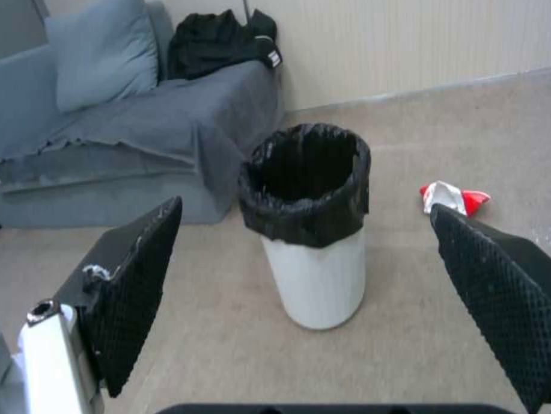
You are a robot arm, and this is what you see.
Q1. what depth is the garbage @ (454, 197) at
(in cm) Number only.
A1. 72.1

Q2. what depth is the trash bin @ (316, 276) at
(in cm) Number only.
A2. 54.7

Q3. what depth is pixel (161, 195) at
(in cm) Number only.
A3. 104.8

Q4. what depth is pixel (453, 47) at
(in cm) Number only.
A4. 124.9

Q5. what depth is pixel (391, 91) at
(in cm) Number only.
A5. 139.7

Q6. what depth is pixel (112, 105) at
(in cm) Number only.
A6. 134.7

